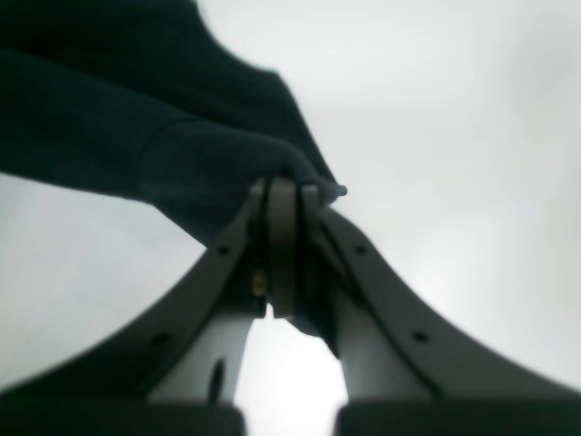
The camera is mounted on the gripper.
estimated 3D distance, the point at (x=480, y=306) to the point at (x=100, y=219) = 36 cm.
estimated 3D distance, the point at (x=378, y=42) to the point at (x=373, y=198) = 15 cm.
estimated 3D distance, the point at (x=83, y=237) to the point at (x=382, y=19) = 36 cm.
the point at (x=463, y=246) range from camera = 28 cm.
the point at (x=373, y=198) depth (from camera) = 29 cm.
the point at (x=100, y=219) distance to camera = 33 cm.
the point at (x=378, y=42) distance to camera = 31 cm.
